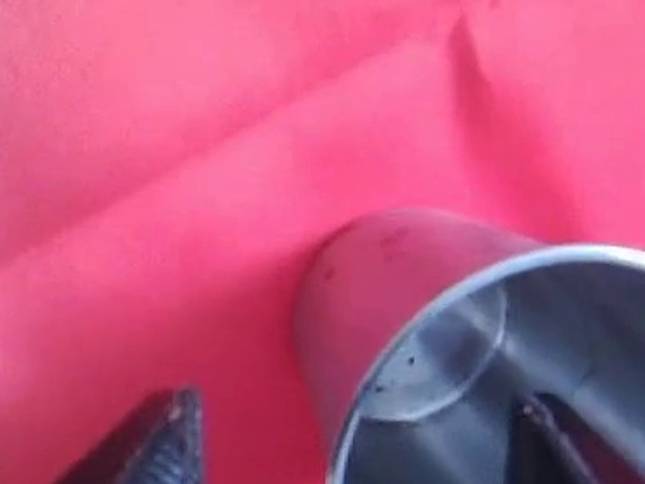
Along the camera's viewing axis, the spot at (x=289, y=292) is 8.0 inches out.
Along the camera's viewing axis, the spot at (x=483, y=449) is 8.2 inches out.
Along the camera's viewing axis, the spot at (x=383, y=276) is 6.3 inches out.
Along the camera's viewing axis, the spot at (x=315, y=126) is 7.6 inches out.
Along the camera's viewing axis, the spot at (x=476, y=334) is 8.6 inches out.
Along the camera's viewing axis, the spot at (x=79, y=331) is 7.5 inches out.
